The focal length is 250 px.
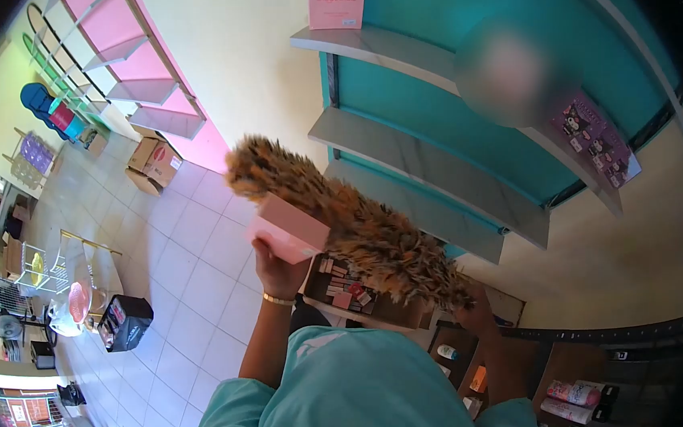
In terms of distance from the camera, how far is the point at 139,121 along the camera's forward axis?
0.898m

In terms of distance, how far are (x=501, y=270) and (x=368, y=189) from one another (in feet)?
2.523

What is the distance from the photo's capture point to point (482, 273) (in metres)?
1.046

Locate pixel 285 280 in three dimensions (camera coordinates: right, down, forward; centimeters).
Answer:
(-7.5, 8.9, 31.6)

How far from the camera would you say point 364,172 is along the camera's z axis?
739 millimetres

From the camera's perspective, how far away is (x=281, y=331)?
1.104 ft

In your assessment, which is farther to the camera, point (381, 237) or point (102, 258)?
point (102, 258)

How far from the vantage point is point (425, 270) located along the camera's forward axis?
33.0 centimetres

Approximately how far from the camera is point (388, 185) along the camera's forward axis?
72.6 centimetres

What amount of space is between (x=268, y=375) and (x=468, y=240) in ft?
2.154

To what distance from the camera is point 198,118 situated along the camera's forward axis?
83.8cm

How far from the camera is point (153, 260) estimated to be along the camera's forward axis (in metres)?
1.276

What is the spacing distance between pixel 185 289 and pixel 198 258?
213 millimetres

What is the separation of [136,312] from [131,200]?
2.922 ft

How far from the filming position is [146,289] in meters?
1.191

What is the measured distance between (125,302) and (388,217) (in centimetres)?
154.7

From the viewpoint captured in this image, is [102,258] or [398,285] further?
[102,258]

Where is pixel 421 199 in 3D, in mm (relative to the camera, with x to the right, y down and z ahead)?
(237, -45, 707)

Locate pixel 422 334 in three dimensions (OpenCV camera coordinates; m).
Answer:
(0.387, 0.557, 1.012)

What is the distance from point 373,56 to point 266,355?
0.453 metres
